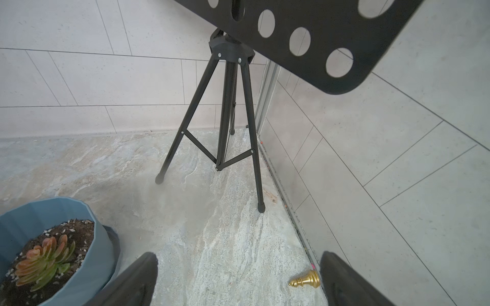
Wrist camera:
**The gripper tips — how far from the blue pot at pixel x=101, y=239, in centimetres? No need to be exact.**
26

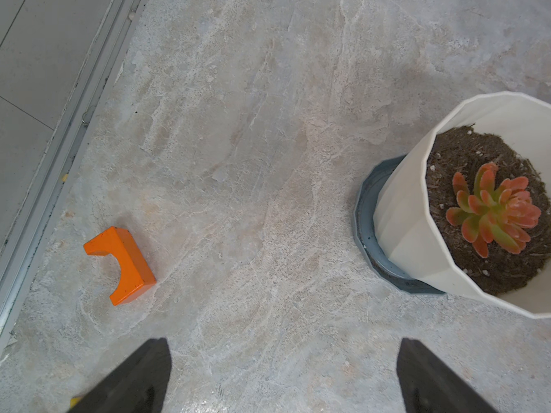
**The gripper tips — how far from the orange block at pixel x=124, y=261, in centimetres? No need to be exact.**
21

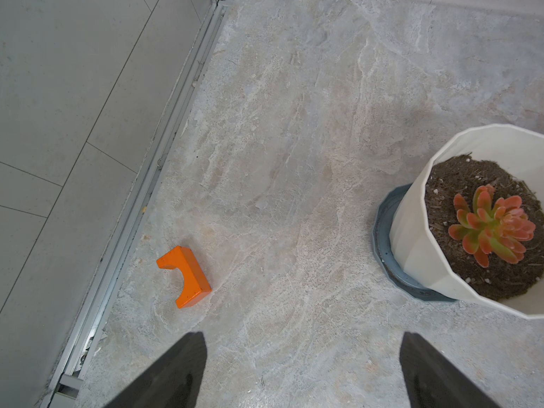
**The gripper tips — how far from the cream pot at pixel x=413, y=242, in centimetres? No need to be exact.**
14

